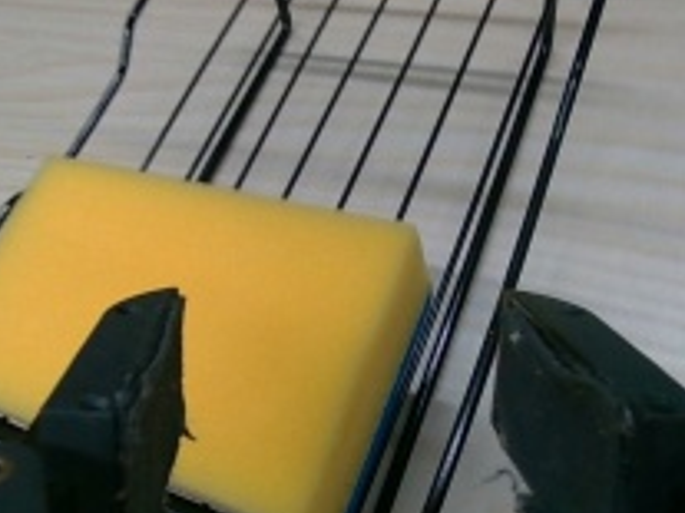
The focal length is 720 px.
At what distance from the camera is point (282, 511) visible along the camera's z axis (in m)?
0.139

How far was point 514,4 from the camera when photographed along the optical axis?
0.927 ft

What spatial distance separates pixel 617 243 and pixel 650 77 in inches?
2.60

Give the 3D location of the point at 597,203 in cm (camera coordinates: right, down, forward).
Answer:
(7.8, -1.6, 23.0)

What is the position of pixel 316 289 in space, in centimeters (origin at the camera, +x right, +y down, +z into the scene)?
(-0.6, 0.8, 16.2)

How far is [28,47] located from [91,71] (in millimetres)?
47

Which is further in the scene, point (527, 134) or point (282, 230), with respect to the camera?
point (527, 134)

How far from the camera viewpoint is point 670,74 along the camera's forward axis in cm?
25.1

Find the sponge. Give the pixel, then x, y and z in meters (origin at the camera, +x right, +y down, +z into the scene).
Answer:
[276, 339], at (-0.015, 0.018, 0.158)

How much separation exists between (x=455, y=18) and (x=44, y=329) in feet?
0.639

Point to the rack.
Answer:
(504, 253)

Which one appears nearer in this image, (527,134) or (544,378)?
(544,378)

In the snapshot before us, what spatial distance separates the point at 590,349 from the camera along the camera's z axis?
0.086 m

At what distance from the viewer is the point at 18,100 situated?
1.049 feet

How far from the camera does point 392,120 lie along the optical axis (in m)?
0.265

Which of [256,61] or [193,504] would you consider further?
[256,61]

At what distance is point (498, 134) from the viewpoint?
9.78 inches

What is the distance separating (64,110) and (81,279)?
157 millimetres

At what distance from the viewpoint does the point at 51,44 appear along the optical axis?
13.22 inches
